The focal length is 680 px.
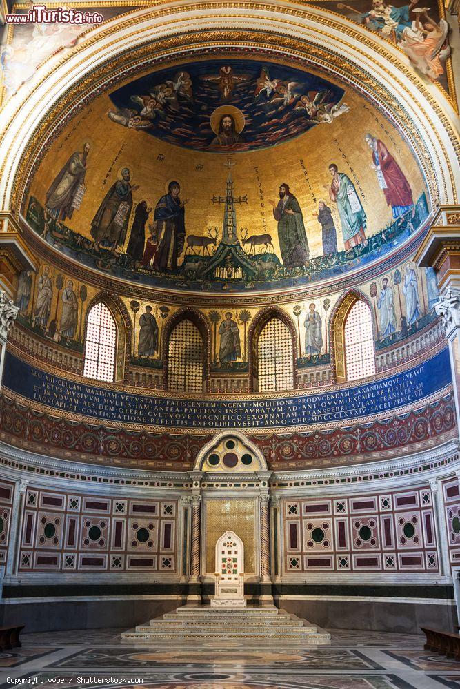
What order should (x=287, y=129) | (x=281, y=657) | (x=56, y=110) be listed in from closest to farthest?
(x=281, y=657) < (x=56, y=110) < (x=287, y=129)

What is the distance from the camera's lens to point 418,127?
70.8 ft

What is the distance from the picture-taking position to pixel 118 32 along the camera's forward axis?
22.7 m

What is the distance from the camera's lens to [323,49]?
23000 millimetres

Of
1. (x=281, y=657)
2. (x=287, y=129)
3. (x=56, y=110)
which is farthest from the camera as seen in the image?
(x=287, y=129)

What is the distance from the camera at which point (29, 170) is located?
2170 cm

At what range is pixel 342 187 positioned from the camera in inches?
1038

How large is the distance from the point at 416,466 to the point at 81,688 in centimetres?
1372

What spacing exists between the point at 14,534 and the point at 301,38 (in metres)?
18.6

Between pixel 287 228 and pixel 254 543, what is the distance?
1250cm

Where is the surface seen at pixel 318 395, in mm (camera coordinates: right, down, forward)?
(3365, 1932, 25984)

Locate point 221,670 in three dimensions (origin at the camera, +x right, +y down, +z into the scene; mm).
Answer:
(-162, 6392, 13344)

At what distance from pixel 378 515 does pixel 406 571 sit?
2088 mm

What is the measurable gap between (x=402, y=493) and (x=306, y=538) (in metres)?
4.26

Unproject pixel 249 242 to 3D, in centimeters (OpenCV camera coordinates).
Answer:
(80, -427, 2841)

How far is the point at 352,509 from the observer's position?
23922 mm

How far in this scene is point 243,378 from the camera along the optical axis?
27.5 m

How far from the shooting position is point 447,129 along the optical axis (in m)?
21.0

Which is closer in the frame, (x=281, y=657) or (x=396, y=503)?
(x=281, y=657)

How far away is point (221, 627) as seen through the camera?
766 inches

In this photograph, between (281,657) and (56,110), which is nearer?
(281,657)

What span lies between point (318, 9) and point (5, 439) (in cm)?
1735
